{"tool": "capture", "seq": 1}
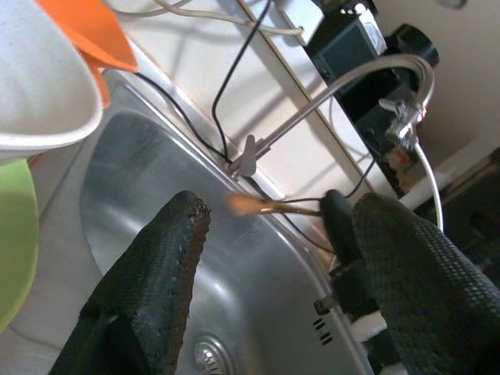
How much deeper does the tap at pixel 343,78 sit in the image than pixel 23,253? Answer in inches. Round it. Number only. 15
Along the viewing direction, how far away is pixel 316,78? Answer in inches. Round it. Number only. 22
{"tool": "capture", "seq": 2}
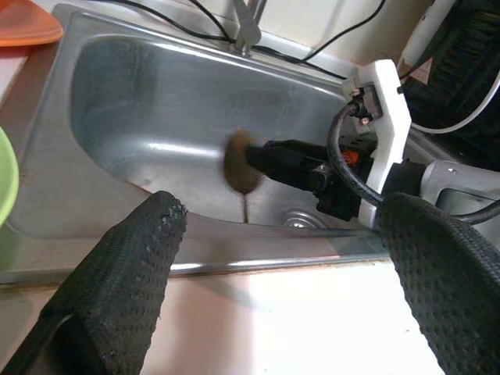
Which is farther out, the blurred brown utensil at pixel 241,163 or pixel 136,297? blurred brown utensil at pixel 241,163
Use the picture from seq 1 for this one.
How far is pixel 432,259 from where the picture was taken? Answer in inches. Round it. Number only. 3
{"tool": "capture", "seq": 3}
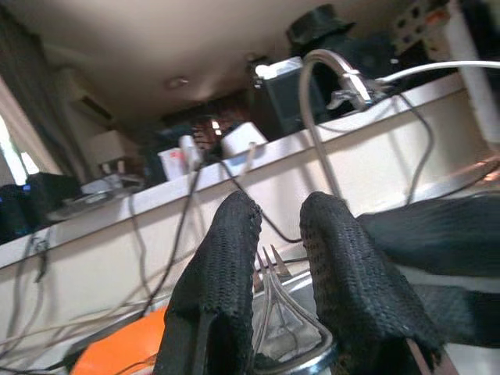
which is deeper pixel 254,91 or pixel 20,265 pixel 254,91
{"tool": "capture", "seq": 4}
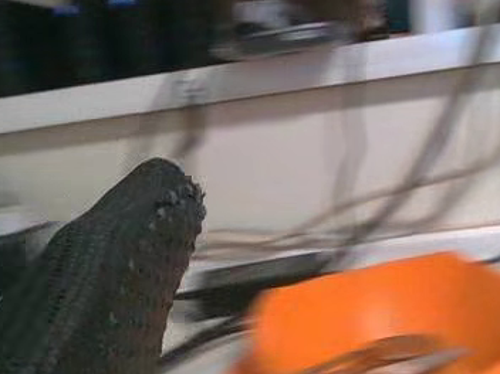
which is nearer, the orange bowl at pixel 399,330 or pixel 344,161 orange bowl at pixel 399,330
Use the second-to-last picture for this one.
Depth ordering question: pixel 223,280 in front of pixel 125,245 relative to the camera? yep
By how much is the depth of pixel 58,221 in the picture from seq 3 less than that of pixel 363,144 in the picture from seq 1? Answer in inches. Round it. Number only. 4
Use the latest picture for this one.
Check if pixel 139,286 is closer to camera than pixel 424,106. yep
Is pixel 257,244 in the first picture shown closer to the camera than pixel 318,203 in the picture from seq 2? nope
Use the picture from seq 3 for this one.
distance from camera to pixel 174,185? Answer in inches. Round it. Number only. 23
